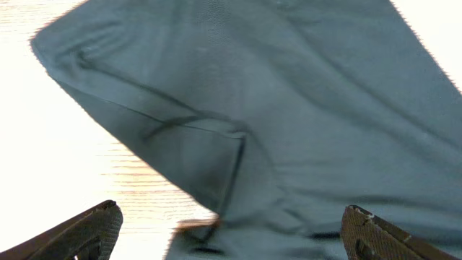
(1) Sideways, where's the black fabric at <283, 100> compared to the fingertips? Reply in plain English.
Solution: 5.7 cm right, approximately.
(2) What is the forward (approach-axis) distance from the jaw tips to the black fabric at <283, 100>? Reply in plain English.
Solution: Still 17.7 cm.
